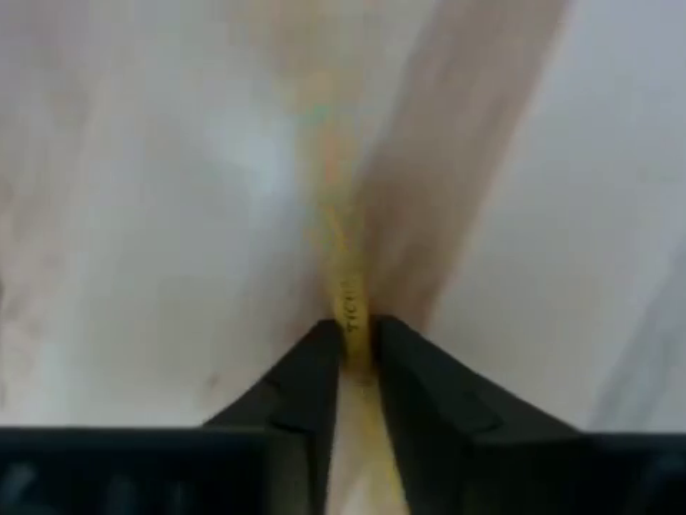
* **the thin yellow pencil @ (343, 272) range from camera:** 3.6 inches
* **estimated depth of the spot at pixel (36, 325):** 3.7 inches
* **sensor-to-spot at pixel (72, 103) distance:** 3.4 inches
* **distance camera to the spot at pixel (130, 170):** 3.5 inches
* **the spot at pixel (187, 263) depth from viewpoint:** 3.6 inches
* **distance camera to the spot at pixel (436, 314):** 3.7 inches
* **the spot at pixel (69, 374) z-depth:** 3.7 inches
